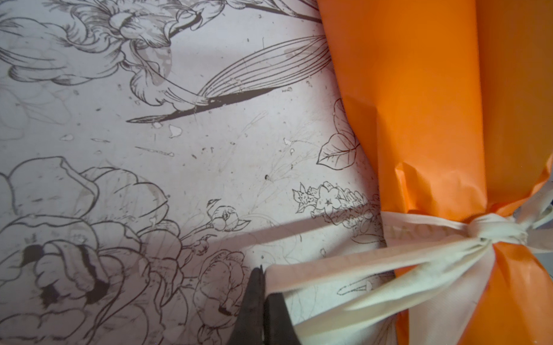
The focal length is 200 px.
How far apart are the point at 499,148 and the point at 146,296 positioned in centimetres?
19.2

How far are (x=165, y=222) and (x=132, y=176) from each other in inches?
1.08

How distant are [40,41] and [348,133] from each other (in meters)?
0.20

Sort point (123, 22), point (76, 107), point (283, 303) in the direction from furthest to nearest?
1. point (123, 22)
2. point (76, 107)
3. point (283, 303)

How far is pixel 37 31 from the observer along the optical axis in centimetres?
9.6

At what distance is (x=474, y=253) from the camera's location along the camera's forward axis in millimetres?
115

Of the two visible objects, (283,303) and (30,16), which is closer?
(283,303)

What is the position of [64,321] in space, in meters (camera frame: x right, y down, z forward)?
(-0.083, 0.054, 0.074)

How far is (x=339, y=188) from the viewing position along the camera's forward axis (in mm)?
147

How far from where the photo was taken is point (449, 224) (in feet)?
0.39

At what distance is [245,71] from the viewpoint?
0.14 metres

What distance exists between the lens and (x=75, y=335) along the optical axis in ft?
0.24

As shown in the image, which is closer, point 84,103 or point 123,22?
point 84,103

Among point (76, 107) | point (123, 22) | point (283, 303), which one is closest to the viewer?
point (283, 303)

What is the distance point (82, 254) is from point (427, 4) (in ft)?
0.69

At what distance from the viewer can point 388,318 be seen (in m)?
0.13

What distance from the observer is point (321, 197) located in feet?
0.45

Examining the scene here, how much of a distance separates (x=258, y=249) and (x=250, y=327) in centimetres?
4.9

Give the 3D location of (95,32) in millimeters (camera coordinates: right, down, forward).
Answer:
(-106, -77, 108)

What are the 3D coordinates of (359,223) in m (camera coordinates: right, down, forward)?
(0.057, 0.033, 0.145)

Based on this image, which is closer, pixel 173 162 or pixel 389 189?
pixel 173 162

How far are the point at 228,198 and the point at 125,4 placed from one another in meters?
0.14

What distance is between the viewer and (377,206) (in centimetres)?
15.6
